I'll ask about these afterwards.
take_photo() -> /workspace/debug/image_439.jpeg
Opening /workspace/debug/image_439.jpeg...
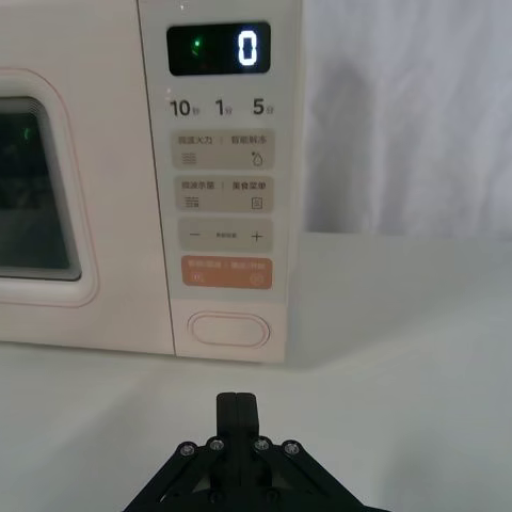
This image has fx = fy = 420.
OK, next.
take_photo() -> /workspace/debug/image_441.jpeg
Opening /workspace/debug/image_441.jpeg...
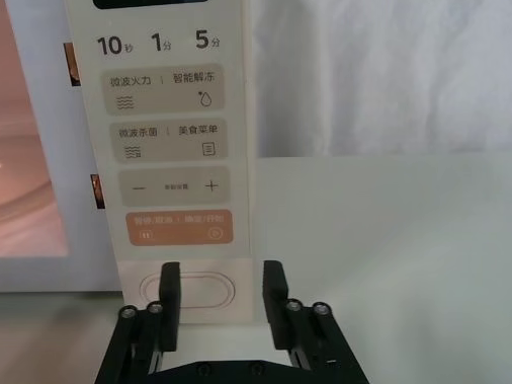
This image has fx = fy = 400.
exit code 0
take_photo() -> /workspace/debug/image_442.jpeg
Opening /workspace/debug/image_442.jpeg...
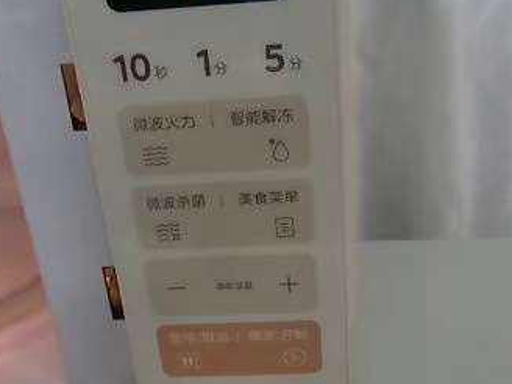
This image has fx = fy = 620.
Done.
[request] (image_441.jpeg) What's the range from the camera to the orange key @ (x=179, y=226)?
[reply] The orange key @ (x=179, y=226) sits about 221mm away.
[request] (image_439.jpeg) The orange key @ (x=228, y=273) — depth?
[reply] Close to 272mm.
